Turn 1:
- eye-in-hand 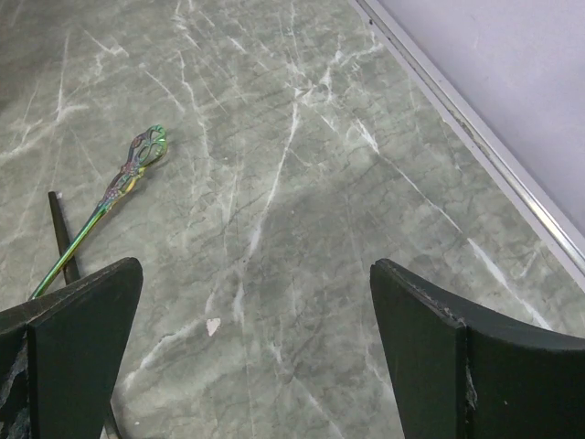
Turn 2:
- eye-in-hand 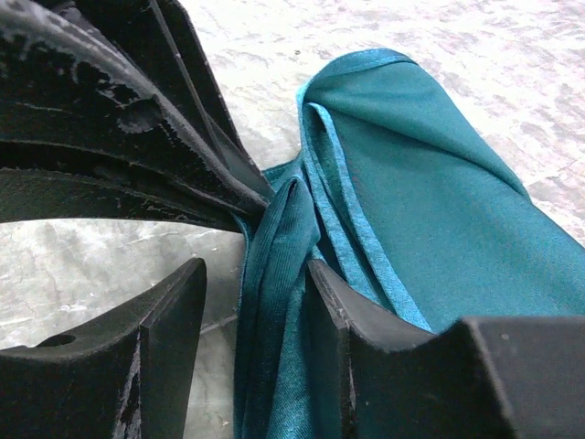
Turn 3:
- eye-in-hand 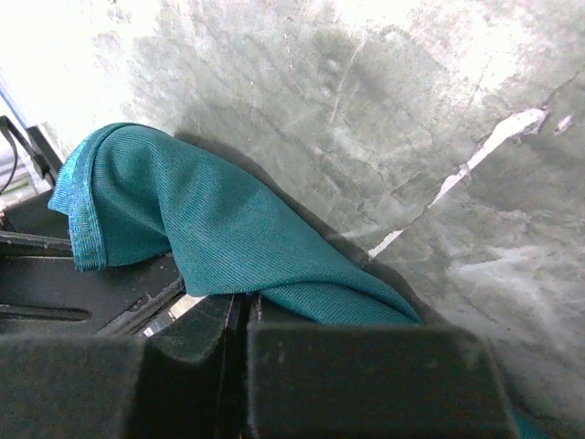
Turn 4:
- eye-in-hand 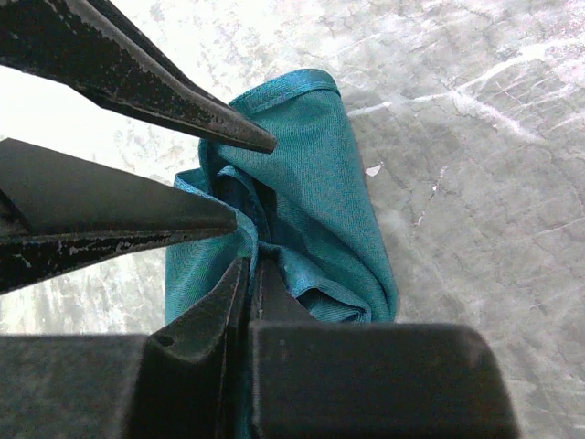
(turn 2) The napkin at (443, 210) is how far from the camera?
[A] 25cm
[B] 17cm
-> B
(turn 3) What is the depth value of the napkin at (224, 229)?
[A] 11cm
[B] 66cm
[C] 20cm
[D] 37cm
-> A
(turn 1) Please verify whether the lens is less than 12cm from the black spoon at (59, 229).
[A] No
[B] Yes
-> A
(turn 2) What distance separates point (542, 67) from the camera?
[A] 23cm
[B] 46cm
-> A
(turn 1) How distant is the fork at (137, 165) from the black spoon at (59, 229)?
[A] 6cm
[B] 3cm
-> A
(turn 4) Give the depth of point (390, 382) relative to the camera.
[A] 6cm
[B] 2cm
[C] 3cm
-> C
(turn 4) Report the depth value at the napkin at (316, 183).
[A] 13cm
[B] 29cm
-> A
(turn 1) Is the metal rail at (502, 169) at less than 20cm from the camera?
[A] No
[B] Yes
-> A
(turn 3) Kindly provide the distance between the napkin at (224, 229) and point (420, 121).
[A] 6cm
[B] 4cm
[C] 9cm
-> A
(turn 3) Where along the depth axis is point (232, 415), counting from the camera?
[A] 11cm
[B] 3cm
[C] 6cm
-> C
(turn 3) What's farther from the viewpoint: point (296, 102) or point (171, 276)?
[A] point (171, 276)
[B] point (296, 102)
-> A
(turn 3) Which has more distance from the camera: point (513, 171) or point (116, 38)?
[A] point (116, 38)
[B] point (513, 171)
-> A
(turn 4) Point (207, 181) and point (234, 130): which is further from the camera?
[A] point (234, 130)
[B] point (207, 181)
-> B
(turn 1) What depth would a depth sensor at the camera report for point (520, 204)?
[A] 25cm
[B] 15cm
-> A
